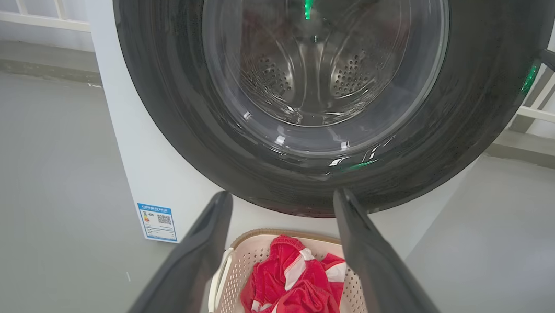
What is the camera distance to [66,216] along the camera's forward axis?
66.1 centimetres

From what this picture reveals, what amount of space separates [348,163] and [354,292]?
0.297 m

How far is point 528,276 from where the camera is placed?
662mm

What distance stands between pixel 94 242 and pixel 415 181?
2.337 ft

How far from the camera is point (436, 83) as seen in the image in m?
0.327

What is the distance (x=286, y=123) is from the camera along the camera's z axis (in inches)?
17.30

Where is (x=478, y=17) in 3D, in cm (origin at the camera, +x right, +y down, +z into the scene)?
(23.0, -16.0, 27.6)

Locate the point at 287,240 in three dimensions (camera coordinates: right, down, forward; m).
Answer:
(0.020, 0.164, 0.485)

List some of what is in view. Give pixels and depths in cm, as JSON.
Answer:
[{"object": "clothes", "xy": [291, 294], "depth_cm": 36.3}]

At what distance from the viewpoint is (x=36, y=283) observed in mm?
514

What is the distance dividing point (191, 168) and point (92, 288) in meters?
0.342

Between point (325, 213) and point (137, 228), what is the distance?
0.498 metres

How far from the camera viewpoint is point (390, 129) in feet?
1.269

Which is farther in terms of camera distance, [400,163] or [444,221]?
[444,221]

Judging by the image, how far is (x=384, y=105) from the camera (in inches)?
15.37

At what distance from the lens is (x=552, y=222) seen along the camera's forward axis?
882 mm

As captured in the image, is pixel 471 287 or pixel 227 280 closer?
pixel 227 280

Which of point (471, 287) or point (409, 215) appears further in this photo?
point (471, 287)
